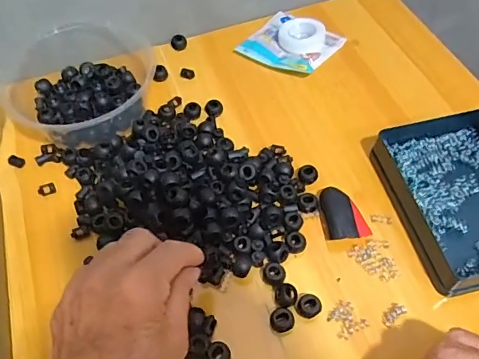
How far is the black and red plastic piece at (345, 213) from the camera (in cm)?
38.3
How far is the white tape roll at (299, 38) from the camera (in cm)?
51.6
